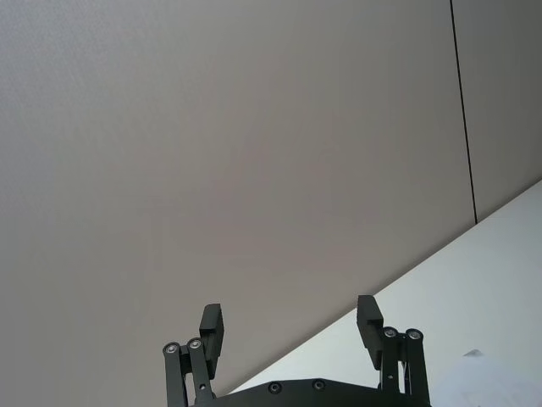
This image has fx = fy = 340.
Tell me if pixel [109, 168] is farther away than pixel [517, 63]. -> no
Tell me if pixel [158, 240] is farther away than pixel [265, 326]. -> no
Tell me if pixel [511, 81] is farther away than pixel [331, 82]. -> yes
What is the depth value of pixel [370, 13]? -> around 39.5 centimeters
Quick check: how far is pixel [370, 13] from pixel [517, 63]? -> around 32.6 centimeters
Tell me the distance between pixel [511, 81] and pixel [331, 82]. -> around 37.4 centimeters
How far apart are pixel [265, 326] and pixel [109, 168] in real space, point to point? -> around 23.9 centimeters
